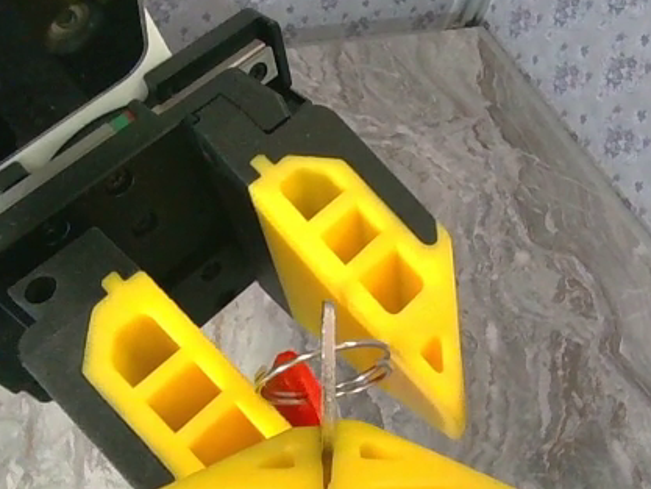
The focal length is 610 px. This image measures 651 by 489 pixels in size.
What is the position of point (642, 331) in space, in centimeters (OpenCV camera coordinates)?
(33.5, 9.2, 64.9)

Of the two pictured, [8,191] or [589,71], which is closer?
[8,191]

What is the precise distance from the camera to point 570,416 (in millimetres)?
576

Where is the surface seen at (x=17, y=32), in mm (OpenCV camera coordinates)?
(-43, -30, 83)

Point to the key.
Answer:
[328,350]

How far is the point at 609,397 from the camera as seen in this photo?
0.597m

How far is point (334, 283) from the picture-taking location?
11.8cm

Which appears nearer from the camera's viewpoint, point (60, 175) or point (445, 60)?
point (60, 175)

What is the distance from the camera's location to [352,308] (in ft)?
0.384

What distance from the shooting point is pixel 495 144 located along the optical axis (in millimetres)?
762

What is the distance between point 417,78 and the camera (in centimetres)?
80.0

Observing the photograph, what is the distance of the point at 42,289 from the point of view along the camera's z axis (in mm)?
121

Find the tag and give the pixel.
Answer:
(292, 385)

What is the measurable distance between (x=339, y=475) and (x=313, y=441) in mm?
11

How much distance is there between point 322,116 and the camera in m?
0.132

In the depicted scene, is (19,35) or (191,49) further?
(191,49)

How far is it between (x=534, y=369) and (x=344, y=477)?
566 mm

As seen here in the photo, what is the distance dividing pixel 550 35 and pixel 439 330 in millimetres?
815

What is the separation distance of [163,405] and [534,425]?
1.716 feet
